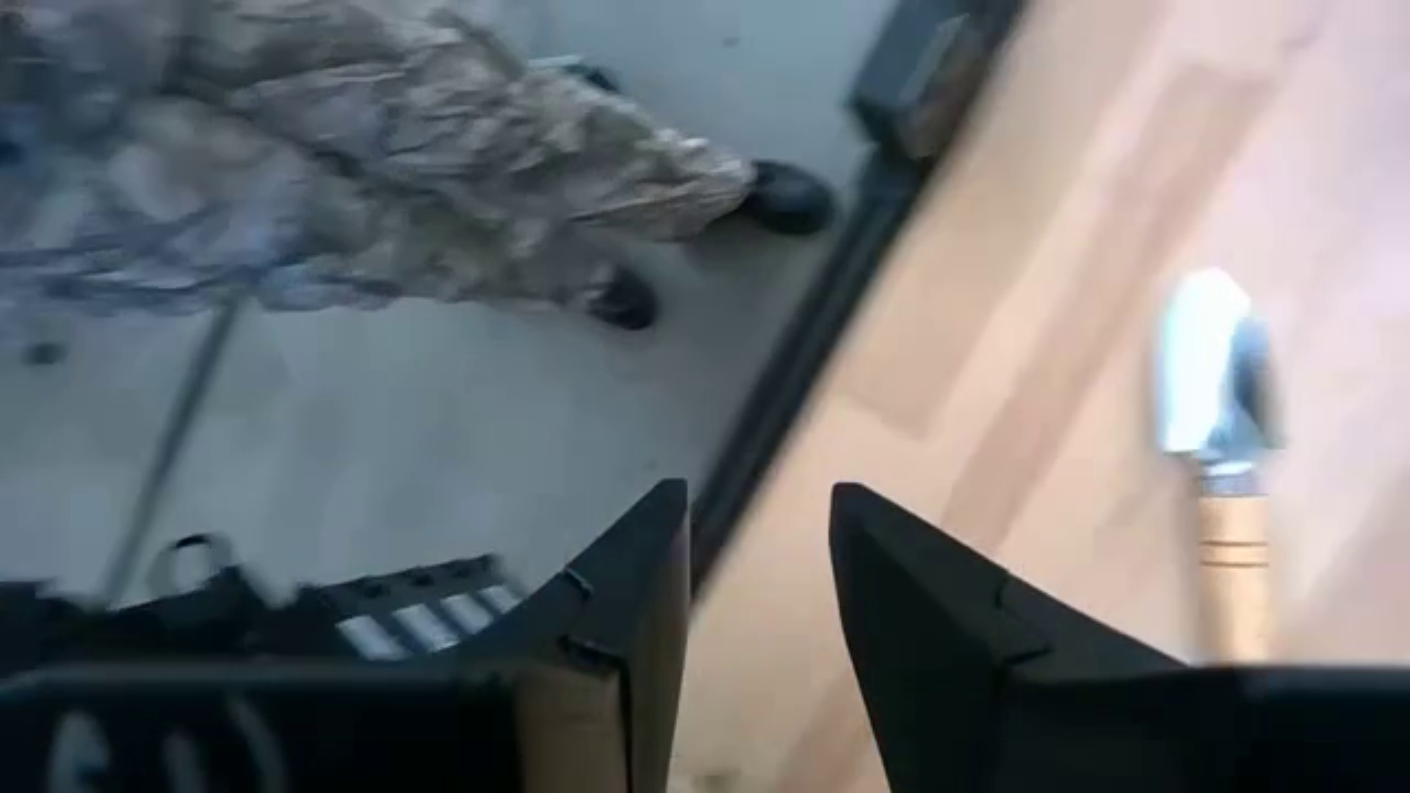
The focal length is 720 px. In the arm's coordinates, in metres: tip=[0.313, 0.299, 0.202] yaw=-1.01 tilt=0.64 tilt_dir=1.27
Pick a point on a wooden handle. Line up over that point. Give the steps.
Wooden handle: pixel (1232, 578)
Spot straight below the gripper: (946, 491)
Gap right in the picture ~ 0.098 m
Gap up in the picture ~ -0.030 m
Picture right, in the arm's axes = (cos(yaw), sin(yaw)) = (cos(-1.01), sin(-1.01)) = (0.532, -0.847)
Picture up, in the arm's axes = (-sin(yaw), cos(yaw)) = (0.847, 0.532)
Move = gap right * picture right + gap up * picture up = 0.098 * (0.532, -0.847) + (-0.030) * (0.847, 0.532) = (0.027, -0.099) m
New position = tip + move = (0.313, 0.299) + (0.027, -0.099) = (0.340, 0.200) m
Distance to move = sqrt(0.027**2 + (-0.099)**2) = 0.103 m
Lined up before the move (within 0.02 m)? 0.103 >= 0.02, so no
